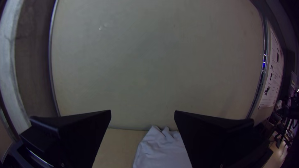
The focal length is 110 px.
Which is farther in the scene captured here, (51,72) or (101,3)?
(51,72)

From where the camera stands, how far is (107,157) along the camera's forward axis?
1.099 feet

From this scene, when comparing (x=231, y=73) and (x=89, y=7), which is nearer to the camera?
(x=89, y=7)

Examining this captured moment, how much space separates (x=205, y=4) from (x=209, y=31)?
15.1 centimetres

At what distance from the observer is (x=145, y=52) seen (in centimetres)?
41.7

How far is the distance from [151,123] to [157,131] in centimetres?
5.8

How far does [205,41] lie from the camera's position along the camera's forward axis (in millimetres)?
410

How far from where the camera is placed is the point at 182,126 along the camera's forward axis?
0.086 m

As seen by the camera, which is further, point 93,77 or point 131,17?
point 93,77

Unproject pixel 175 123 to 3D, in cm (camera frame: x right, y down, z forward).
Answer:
(17.5, 20.8, 54.2)

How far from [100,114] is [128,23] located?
0.397m

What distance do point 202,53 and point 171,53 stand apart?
0.528 feet

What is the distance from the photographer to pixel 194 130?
0.067m

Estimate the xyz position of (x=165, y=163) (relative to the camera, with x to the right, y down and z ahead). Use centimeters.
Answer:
(9.2, 31.1, 33.3)

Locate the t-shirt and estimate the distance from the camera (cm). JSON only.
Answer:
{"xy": [162, 149], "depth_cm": 40.8}

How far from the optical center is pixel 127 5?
0.343 metres

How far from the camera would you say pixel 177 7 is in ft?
1.165

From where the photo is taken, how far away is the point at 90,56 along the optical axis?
1.327ft
